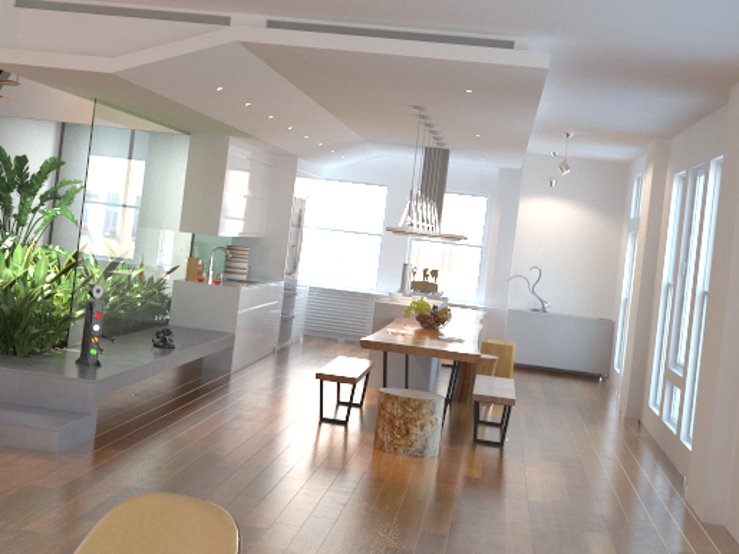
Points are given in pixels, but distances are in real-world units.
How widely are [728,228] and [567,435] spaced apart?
328 cm

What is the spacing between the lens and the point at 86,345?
867cm

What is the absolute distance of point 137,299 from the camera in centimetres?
1119

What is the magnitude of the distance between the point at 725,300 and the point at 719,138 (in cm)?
205

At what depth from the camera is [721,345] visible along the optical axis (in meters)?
7.87

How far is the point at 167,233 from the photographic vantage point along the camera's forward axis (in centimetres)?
1193

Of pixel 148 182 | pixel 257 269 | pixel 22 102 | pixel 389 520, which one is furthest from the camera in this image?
pixel 257 269

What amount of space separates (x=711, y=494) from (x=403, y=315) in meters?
4.04

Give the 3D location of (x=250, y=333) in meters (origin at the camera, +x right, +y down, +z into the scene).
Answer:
(-1.23, 0.58, 13.07)

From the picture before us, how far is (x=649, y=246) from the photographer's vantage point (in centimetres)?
1252

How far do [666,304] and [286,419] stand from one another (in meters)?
4.05

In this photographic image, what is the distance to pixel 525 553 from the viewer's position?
21.4 ft

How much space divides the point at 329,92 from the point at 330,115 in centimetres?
197

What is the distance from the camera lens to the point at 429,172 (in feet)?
47.6

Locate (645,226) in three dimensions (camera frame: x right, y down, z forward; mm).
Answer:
(2682, -506, 12670)

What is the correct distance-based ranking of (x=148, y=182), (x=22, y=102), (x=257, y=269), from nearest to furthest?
(x=148, y=182)
(x=22, y=102)
(x=257, y=269)

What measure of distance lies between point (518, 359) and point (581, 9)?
10176 millimetres

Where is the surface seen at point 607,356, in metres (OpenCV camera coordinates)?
(2.92, 0.97, 16.04)

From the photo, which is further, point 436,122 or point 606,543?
point 436,122

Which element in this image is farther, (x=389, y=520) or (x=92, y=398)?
(x=92, y=398)

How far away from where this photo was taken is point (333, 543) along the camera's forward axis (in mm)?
6196

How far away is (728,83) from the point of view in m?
8.32

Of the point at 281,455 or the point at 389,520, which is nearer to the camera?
the point at 389,520
